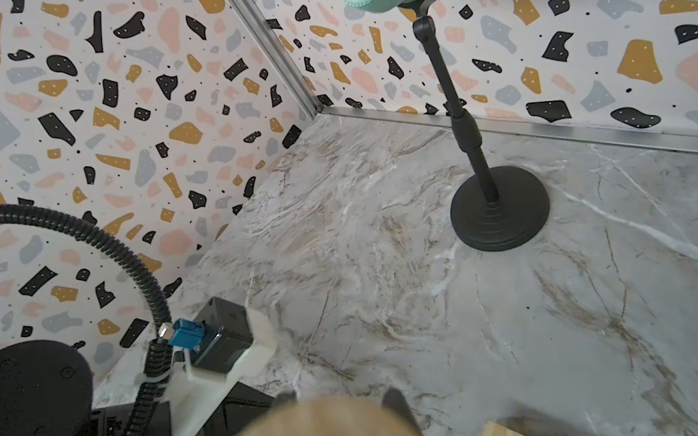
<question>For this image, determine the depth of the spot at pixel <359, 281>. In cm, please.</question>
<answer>About 55.3 cm</answer>
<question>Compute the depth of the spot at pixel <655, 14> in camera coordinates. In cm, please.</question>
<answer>About 38.7 cm</answer>
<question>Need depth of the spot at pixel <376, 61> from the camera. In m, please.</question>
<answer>About 0.688 m</answer>
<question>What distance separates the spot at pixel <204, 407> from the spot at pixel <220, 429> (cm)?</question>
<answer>About 2.7 cm</answer>
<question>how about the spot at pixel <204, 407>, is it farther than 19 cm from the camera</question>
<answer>Yep</answer>
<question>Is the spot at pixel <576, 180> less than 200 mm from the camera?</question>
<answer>Nope</answer>
